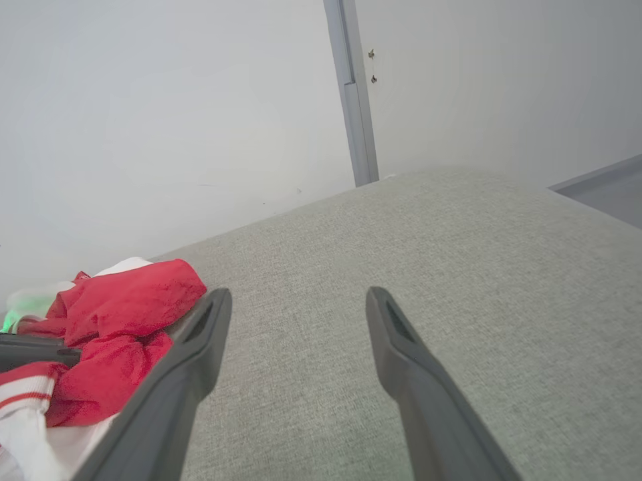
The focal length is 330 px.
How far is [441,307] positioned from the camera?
22.7 centimetres

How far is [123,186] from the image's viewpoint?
0.469 m

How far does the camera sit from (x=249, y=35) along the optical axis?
0.446 m

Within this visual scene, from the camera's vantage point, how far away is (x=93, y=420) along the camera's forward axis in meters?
0.178

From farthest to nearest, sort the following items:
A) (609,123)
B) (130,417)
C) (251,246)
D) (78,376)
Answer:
(609,123)
(251,246)
(78,376)
(130,417)

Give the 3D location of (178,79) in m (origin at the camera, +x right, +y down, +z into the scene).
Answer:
(-0.198, -0.224, 0.436)

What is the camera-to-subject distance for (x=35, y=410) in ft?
0.514

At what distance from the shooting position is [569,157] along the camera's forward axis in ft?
2.557

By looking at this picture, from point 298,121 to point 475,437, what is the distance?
51.6 cm

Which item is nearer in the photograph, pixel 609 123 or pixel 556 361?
pixel 556 361

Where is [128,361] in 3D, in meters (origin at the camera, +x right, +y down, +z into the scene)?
(-0.115, 0.073, 0.186)

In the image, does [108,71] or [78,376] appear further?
[108,71]

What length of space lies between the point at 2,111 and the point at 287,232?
1.349ft

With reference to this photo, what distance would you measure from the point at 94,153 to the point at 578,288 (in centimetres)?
55.5

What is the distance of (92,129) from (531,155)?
32.76 inches

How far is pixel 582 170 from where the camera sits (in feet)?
2.662

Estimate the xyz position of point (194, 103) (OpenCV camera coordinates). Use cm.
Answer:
(-18.1, -19.8, 45.6)

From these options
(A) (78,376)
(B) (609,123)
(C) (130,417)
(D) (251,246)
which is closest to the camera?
(C) (130,417)

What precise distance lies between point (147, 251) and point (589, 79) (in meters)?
0.928

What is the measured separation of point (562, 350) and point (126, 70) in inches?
21.04

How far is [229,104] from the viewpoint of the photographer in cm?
47.4

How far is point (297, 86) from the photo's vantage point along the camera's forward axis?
1.635 feet
